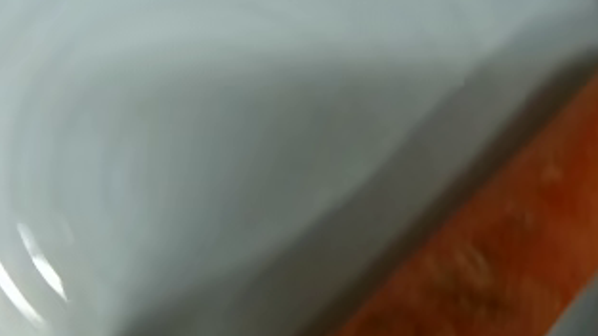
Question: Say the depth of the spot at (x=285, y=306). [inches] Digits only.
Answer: 4.4

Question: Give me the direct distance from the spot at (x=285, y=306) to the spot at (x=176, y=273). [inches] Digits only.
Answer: 0.8

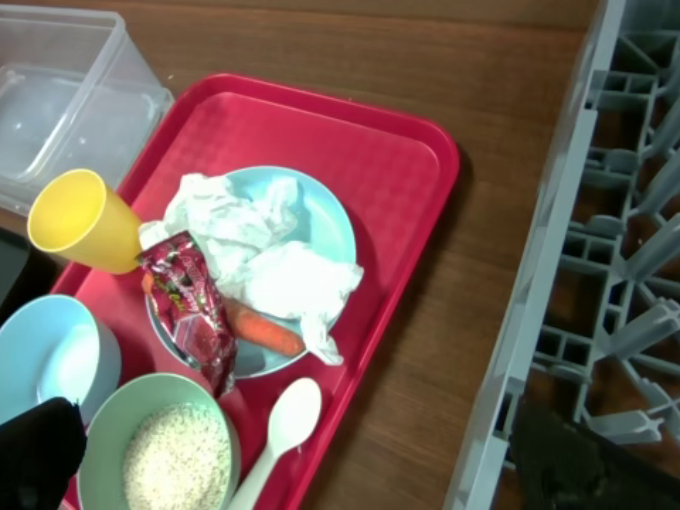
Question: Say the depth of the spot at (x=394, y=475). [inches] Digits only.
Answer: 12.3

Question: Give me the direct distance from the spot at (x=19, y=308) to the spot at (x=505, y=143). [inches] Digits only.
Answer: 18.1

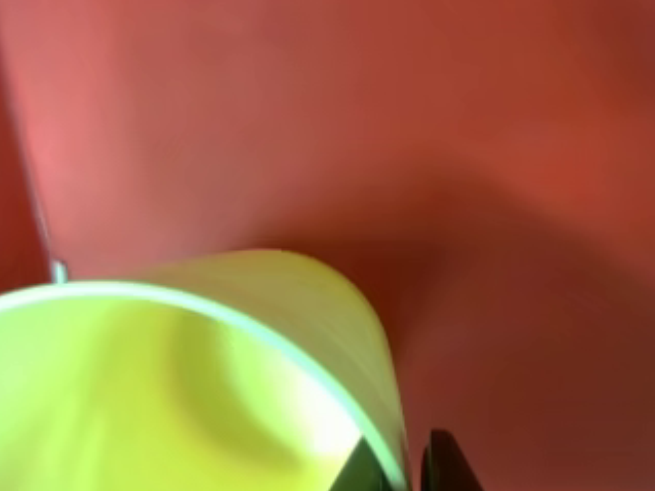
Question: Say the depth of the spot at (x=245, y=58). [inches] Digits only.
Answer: 6.2

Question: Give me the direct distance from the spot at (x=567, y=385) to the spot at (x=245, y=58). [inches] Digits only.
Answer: 4.5

